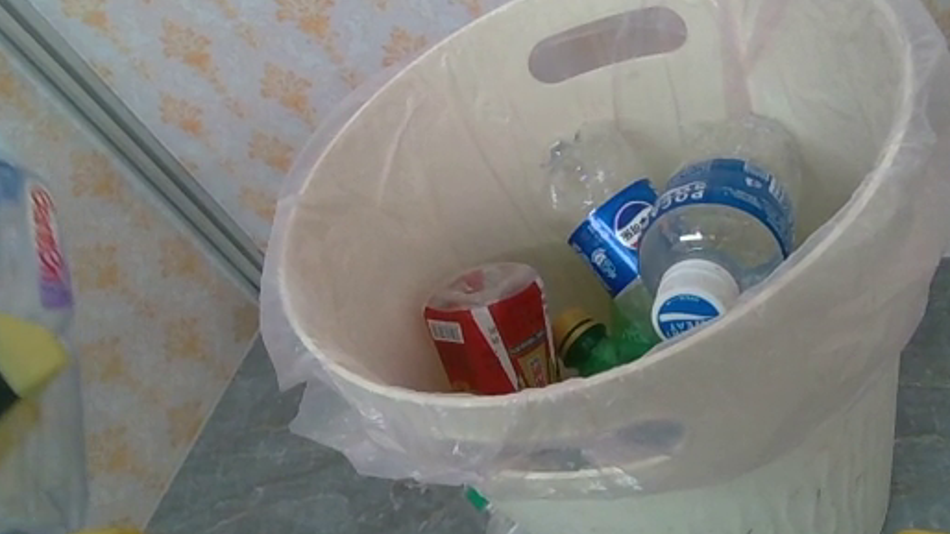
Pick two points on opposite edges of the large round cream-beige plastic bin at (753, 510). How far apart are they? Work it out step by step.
Real span ≈ 26.5 cm
Opposite edges: (292, 191), (912, 332)
Span in pixels = √((912 - 292)² + (332 - 191)²) = 636 px
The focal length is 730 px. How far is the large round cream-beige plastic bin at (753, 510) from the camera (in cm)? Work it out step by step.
Depth = focal length · real span / span in pixels = 730 · 26.5 / 636 = 30.4 cm
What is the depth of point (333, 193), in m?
0.357
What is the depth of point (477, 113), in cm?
41.4
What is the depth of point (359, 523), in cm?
58.3
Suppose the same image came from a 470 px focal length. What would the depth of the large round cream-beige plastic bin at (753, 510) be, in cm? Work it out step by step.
Depth = focal length · real span / span in pixels = 470 · 26.5 / 636 = 19.6 cm
